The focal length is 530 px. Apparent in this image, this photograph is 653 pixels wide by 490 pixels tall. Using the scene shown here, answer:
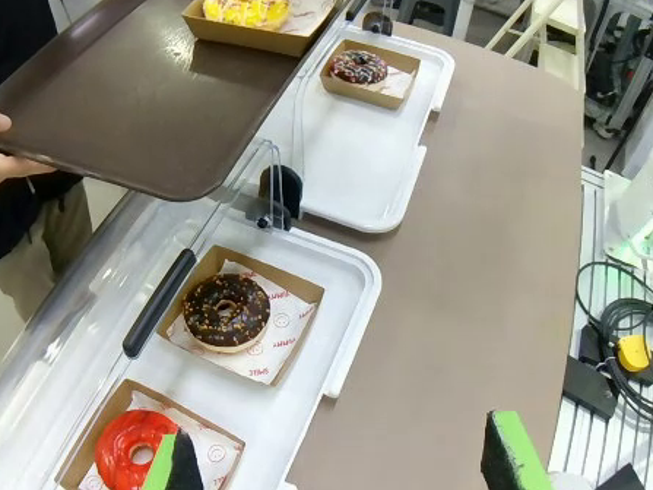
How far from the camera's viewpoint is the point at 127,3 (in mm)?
572

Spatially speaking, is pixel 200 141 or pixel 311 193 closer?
pixel 200 141

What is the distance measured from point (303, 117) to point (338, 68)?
110mm

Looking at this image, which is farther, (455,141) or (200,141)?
(455,141)

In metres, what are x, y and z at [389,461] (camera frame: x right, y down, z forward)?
(0.066, 0.219, 0.504)

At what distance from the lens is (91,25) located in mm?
530

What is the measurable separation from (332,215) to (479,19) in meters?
2.764

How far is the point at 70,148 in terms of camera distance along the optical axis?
0.427m

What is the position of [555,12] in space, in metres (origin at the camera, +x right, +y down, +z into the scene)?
(0.827, -0.836, 1.652)

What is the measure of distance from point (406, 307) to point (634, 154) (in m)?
1.912

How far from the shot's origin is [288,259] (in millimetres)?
622

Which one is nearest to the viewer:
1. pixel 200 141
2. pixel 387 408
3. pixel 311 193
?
pixel 200 141

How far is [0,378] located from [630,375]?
0.868 meters

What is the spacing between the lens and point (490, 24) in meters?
2.881

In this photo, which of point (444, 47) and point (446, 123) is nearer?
point (446, 123)

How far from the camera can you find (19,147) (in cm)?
42.2

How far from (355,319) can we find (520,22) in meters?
2.543

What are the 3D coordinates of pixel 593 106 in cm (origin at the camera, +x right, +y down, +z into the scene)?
(129.4, -67.9, 227.8)

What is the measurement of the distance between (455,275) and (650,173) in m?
0.484

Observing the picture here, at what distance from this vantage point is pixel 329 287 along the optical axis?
61.0 cm

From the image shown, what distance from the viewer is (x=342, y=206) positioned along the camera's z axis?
0.683m

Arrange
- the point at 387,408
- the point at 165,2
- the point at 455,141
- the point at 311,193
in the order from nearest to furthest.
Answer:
the point at 387,408 < the point at 165,2 < the point at 311,193 < the point at 455,141

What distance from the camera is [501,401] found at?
55.5 centimetres
